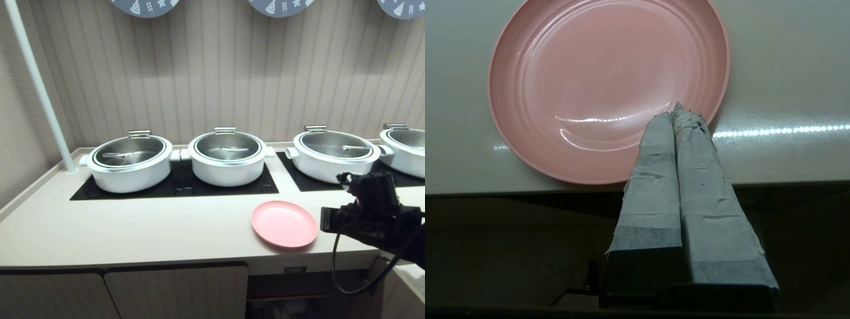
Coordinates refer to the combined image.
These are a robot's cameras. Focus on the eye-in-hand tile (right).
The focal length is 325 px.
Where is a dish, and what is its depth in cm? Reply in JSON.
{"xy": [605, 65], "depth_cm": 28.1}
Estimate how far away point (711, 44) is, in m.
0.262
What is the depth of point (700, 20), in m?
0.268
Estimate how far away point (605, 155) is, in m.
0.257
